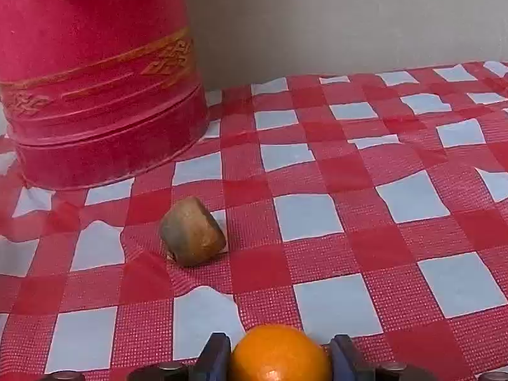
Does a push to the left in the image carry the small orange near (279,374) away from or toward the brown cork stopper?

toward

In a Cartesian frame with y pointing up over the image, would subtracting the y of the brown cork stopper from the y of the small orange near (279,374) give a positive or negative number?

negative

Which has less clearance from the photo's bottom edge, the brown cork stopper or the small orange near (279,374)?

the small orange

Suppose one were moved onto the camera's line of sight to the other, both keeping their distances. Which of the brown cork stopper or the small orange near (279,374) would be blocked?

the brown cork stopper

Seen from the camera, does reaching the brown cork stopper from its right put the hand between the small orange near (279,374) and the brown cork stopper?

yes

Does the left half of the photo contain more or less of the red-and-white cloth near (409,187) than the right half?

less

